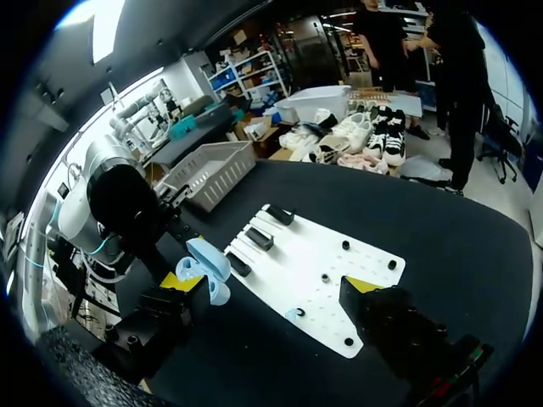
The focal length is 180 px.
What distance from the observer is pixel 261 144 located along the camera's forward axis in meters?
1.766

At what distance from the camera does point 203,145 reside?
27.10 inches

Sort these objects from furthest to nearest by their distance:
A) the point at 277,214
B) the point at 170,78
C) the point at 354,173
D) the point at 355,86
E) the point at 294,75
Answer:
the point at 170,78, the point at 355,86, the point at 294,75, the point at 354,173, the point at 277,214

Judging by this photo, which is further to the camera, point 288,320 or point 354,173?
point 354,173

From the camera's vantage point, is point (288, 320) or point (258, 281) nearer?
point (288, 320)

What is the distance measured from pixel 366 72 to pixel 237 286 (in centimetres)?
588.2

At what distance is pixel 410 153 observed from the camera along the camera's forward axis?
4.280 feet

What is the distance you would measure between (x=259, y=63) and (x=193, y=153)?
11.128 ft

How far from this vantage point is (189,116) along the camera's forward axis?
1.749 m

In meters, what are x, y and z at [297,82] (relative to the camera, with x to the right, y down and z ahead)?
(0.429, -2.530, 2.787)

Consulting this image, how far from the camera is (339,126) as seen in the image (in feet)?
2.710

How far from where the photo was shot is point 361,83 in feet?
9.607

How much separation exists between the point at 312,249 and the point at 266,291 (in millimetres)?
99

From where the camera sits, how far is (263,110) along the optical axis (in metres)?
3.025

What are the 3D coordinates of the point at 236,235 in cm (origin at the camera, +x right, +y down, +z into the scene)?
(-8.4, 4.8, 37.6)

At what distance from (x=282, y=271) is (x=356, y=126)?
860 millimetres

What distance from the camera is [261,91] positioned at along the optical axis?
3086 mm

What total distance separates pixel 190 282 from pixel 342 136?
34.13 inches

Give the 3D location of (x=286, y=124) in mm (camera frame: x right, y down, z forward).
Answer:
(128, -1024, 1885)

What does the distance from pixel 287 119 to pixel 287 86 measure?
1.726 meters

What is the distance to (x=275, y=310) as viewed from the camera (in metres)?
0.236

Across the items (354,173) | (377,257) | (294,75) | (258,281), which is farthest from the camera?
(294,75)

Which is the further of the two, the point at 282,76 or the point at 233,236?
the point at 282,76
